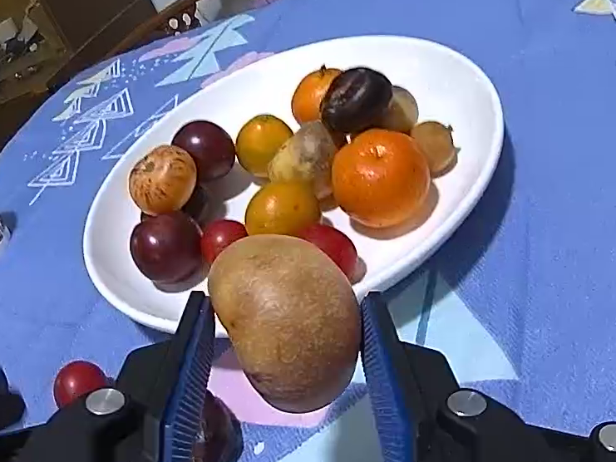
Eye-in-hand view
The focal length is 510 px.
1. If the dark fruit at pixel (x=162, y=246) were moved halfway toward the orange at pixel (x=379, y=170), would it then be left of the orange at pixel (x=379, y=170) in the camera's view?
yes
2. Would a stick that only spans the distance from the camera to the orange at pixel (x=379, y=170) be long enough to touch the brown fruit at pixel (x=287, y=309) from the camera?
yes
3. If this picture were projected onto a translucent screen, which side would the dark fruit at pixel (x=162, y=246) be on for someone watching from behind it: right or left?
right
